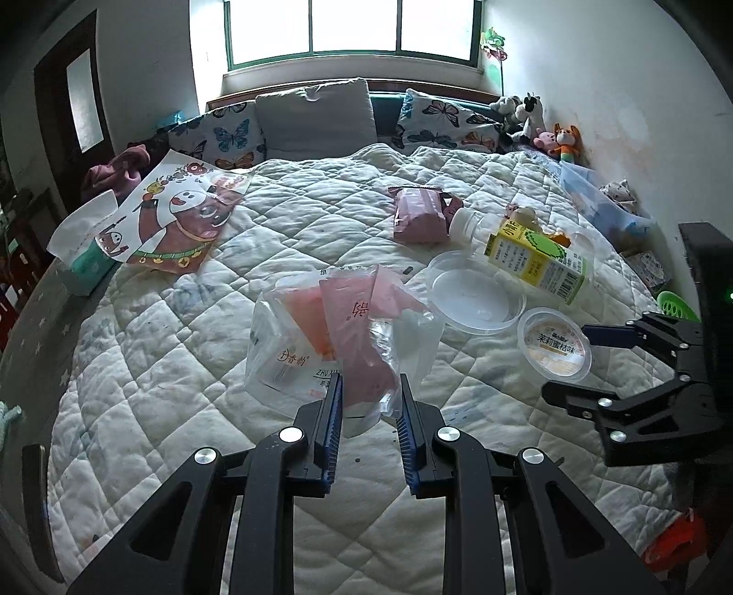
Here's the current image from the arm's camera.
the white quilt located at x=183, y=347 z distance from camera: 21.3 centimetres
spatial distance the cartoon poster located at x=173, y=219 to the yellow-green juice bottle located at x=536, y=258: 44.1 centimetres
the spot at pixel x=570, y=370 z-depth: 16.1 centimetres
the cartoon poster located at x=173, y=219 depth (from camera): 30.9 centimetres
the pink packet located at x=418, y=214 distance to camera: 30.0 centimetres
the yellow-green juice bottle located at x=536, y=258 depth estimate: 23.0 centimetres
